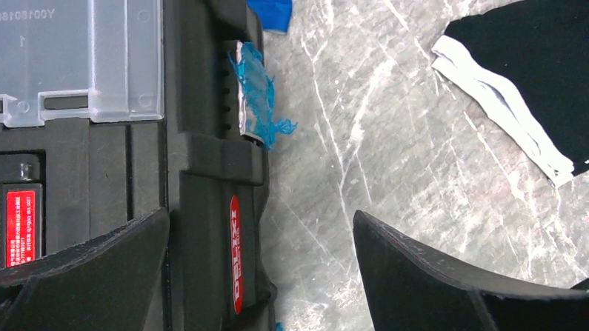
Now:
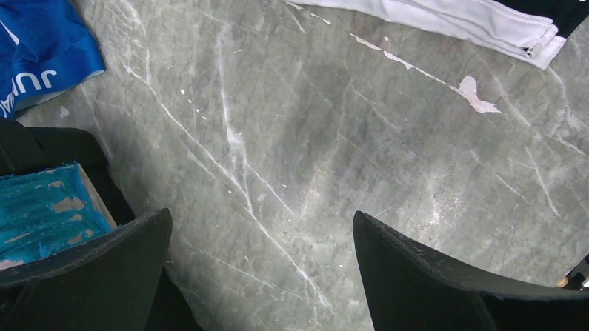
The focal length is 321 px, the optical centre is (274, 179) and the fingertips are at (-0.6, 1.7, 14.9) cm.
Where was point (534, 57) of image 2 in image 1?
[557, 177]
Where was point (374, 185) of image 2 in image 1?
[435, 209]
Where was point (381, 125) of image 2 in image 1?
[457, 174]
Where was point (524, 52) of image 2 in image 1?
[554, 172]
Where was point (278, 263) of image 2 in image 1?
[340, 234]
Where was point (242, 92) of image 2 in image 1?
[379, 107]
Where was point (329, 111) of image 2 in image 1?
[429, 149]
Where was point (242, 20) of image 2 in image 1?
[403, 65]
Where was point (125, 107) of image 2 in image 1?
[283, 66]
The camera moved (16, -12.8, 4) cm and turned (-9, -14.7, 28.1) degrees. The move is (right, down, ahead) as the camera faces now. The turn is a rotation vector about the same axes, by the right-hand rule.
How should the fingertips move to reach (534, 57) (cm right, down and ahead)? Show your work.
Match in image 1: (557, 177)
Lens distortion: small
Corrected for the turn = (557, 177) rotated by (9, 14.7, -28.1) degrees = (706, -96)
Parallax in x = 706 - 534 = 172 px
Pixels from centre = 706 - 274 = 432 px
Depth = (focal length * move right - pixels from centre * move ahead) / parallax = (321 * 16 - 432 * 4) / 172 = (5136 - 1728) / 172 = 3408 / 172 = 19.8 cm
Right of the camera ≈ 16.3 cm
Down from the camera ≈ -7.7 cm
From the fingertips = (right, down, depth) - fingertips = (16.3, -7.7, 19.8) - (-0.6, 1.7, 14.9) = (16.9, -9.4, 4.9) cm
Is that point where the fingertips would close? no
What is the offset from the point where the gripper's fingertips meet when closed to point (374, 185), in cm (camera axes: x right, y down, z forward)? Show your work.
Match in image 1: (435, 209)
Lens distortion: small
Corrected for the turn = (435, 209) rotated by (9, 14.7, -28.1) degrees = (538, 42)
Parallax in x = 538 - 374 = 164 px
Pixels from centre = 538 - 274 = 264 px
Depth = (focal length * move right - pixels from centre * move ahead) / parallax = (321 * 16 - 264 * 4) / 164 = (5136 - 1056) / 164 = 4080 / 164 = 24.9 cm
Right of the camera = (x - centre x) * depth / focal length = (374 - 274) * 24.9 / 321 = 7.8 cm
Down from the camera = (y - centre y) * depth / focal length = (185 - 179) * 24.9 / 321 = 0.5 cm
From the fingertips = (right, down, depth) - fingertips = (7.8, 0.5, 24.9) - (-0.6, 1.7, 14.9) = (8.4, -1.2, 10.0) cm
Is that point where the fingertips would close? no
